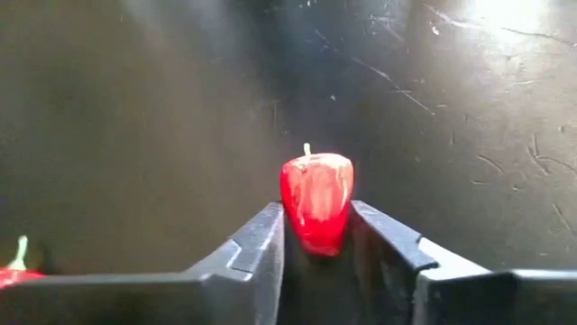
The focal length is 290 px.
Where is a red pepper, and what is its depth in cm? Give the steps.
Location: (315, 174)
Edges: (305, 249), (320, 153)
Apparent span = sqrt((320 - 305)^2 + (249 - 153)^2) = 97 px
True span ≈ 3.4 cm
Distance from the camera = focal length * true span / apparent span = 290 * 3.4 / 97 = 10.2 cm
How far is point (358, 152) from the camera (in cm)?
13.0
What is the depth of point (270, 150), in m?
0.13
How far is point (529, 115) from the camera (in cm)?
13.2
